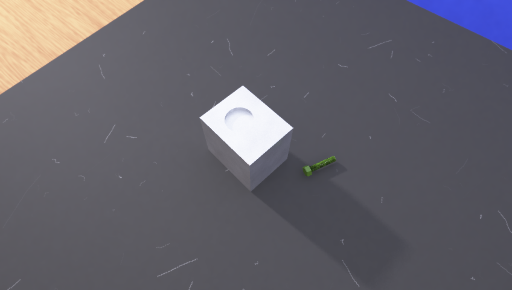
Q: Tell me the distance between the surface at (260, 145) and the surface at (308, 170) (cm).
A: 6.9
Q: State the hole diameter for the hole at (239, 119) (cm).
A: 2.5
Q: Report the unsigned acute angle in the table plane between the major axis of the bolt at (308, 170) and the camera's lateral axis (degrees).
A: 25
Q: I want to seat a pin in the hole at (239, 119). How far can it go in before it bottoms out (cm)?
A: 0.4
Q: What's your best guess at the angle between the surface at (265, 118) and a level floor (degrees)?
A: 0
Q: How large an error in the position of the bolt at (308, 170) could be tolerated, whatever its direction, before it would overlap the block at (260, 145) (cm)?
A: 1.8
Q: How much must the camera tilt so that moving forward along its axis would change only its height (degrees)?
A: 28
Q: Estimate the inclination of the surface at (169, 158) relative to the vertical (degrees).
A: 90
